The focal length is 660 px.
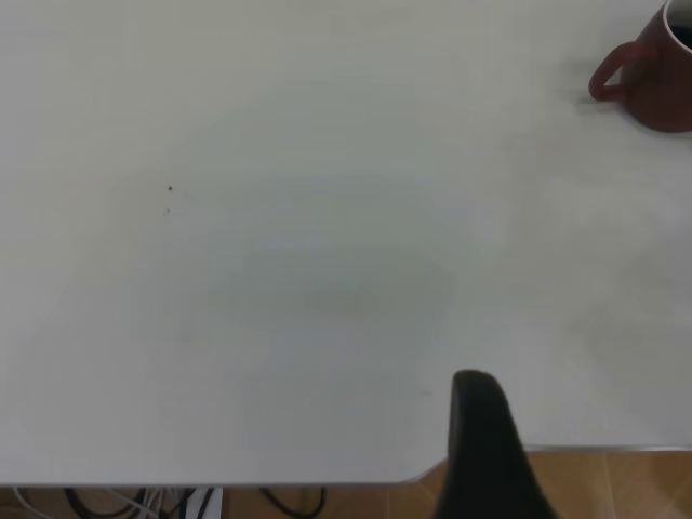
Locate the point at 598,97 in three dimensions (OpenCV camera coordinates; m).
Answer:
(0.207, -0.144, 0.564)

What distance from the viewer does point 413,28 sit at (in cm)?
62.3

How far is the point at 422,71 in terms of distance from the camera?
0.60 metres

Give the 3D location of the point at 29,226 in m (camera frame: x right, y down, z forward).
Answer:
(-0.257, -0.033, 0.532)

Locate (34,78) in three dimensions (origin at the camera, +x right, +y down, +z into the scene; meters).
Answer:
(-0.284, -0.169, 0.595)

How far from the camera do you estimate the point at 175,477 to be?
45.2 centimetres

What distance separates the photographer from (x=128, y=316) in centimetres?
50.0

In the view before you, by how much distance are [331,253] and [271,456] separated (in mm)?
161

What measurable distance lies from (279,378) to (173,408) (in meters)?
0.08

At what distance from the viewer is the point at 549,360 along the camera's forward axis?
487 millimetres

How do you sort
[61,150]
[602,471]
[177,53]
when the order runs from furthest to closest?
[602,471] > [177,53] > [61,150]

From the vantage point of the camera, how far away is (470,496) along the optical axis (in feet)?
0.27

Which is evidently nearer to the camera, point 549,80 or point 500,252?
point 500,252

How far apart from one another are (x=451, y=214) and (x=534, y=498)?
46.4 centimetres

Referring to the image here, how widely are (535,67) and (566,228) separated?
16.6 cm

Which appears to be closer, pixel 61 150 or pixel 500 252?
pixel 500 252

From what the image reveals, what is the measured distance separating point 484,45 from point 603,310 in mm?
270

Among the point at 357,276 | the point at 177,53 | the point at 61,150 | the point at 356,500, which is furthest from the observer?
the point at 356,500

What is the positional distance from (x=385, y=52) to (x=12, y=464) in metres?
0.45

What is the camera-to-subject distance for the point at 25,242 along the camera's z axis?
1.725ft

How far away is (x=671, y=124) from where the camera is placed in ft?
1.83

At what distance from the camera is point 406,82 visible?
1.956 feet

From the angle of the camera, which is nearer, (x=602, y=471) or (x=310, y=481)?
(x=310, y=481)
